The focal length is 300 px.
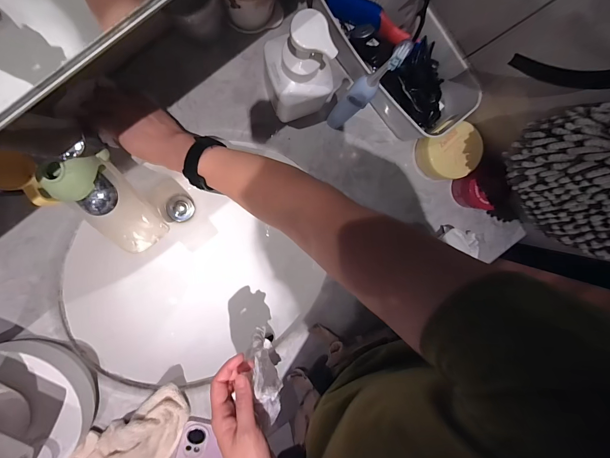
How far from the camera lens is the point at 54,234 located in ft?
1.431

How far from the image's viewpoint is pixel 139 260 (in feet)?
1.909

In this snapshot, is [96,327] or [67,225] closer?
[67,225]

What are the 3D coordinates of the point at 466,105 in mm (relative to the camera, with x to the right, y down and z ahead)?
(225, -174, 424)

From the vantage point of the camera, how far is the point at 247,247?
24.19 inches

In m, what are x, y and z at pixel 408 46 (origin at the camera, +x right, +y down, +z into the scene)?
(0.077, -0.137, 0.223)

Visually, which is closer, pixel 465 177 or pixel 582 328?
pixel 582 328

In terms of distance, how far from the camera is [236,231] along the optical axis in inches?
24.14

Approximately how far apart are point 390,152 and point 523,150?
18.9 centimetres

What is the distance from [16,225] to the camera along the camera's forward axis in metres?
0.417

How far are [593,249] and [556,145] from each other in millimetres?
126

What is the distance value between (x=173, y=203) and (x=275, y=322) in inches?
12.33

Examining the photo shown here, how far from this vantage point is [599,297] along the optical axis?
0.477 meters

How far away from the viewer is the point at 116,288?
1.842ft

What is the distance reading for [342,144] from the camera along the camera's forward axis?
1.532 feet

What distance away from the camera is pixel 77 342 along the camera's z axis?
0.483m

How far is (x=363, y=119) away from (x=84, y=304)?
0.585m

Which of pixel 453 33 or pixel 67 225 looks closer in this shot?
pixel 453 33

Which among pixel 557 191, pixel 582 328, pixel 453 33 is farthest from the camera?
pixel 453 33

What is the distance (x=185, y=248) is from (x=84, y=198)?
11.41 inches

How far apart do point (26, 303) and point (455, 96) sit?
0.711 m

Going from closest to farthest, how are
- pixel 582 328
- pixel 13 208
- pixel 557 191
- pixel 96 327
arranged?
pixel 582 328
pixel 557 191
pixel 13 208
pixel 96 327

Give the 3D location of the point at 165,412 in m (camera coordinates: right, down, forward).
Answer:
(-0.216, 0.282, 0.462)
